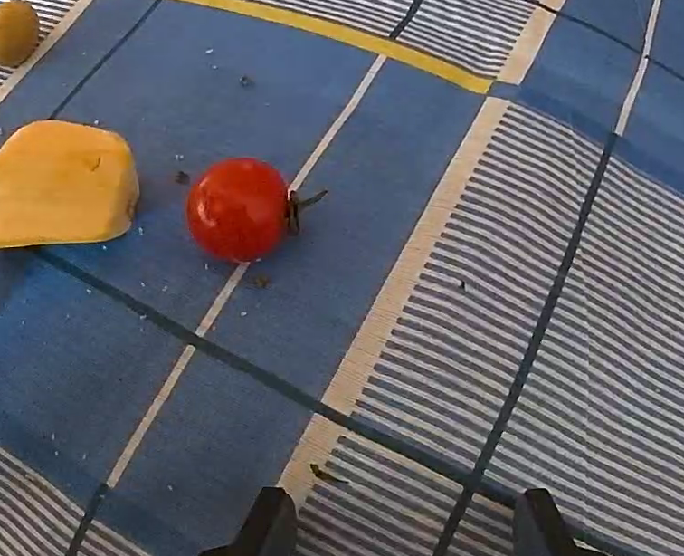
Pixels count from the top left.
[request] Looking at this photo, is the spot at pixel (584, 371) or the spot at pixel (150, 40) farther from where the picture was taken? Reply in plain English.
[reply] The spot at pixel (150, 40), it's more distant.
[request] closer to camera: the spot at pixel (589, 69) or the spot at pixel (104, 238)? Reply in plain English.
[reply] Closer: the spot at pixel (104, 238)
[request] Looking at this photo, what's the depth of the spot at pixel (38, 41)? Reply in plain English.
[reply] About 19.0 cm from the camera.
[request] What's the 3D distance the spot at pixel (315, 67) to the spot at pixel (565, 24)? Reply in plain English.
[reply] Close to 9.1 cm.
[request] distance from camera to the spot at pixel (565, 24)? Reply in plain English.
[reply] The camera is 17.6 cm from the spot at pixel (565, 24).
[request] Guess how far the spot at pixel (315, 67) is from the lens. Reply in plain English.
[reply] 17.1 cm or so.
